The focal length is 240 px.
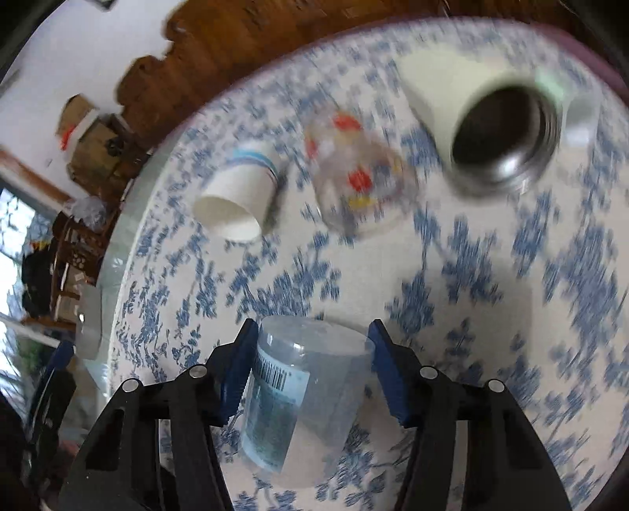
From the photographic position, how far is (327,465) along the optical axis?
0.088 meters

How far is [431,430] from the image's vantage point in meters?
0.049

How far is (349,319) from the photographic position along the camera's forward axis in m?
0.155

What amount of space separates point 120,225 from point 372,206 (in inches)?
31.94

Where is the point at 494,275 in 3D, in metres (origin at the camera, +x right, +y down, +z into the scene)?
(0.112, 0.007, 0.119)

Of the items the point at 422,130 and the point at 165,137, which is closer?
the point at 422,130

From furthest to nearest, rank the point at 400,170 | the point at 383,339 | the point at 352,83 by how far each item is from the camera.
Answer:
1. the point at 352,83
2. the point at 400,170
3. the point at 383,339

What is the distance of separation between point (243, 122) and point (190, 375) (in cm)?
42.6

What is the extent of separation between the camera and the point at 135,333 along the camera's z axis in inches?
11.36

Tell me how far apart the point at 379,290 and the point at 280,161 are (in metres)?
0.166

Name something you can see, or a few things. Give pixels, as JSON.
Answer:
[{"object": "clear plastic cup", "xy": [299, 397]}, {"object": "small pale cap", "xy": [580, 118]}]

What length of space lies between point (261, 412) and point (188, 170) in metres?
0.455

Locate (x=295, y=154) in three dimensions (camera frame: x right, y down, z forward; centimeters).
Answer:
(-2.0, -12.4, 25.2)

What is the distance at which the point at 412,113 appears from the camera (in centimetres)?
19.8

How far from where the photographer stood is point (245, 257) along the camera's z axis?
222 millimetres

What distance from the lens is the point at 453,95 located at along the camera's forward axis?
89 millimetres

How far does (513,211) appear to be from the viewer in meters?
0.123

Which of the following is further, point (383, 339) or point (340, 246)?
point (340, 246)
